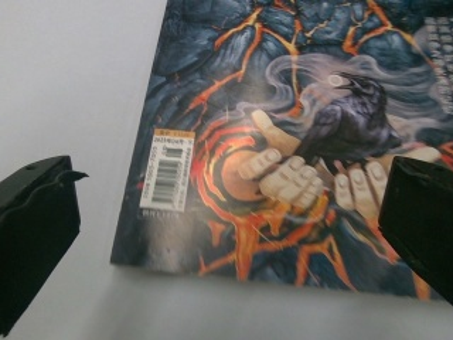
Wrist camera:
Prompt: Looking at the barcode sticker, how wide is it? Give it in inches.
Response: 0.8in

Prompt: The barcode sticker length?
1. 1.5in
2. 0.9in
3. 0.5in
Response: 1

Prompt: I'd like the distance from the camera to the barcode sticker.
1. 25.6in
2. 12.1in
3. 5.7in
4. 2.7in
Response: 3

